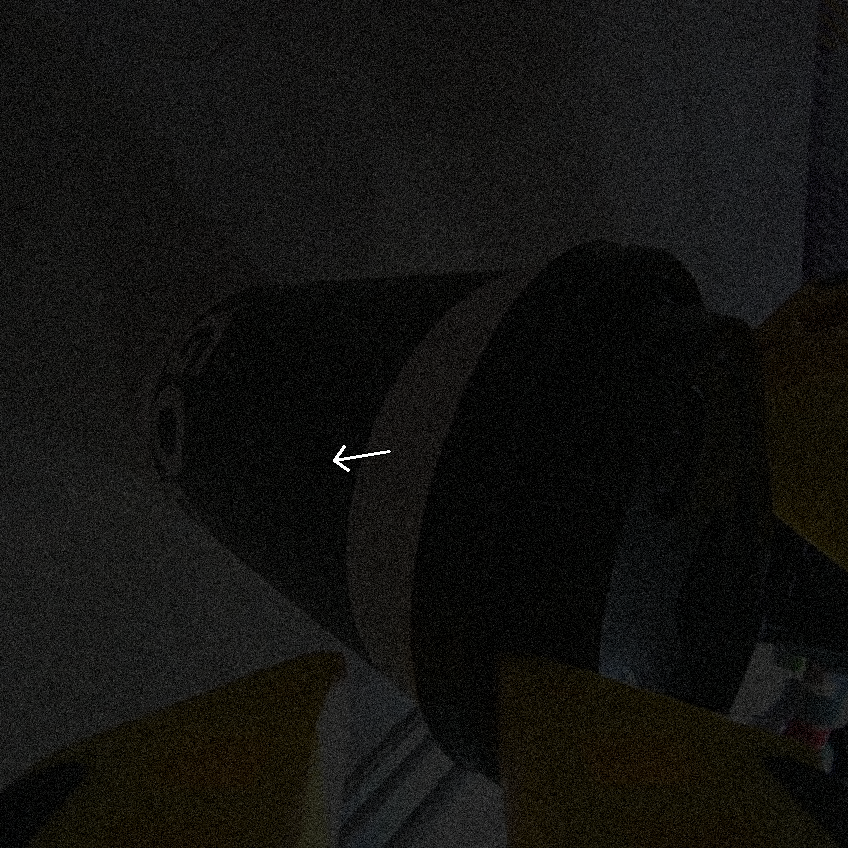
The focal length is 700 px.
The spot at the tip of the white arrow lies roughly 3.4 centimeters from the fingertips.
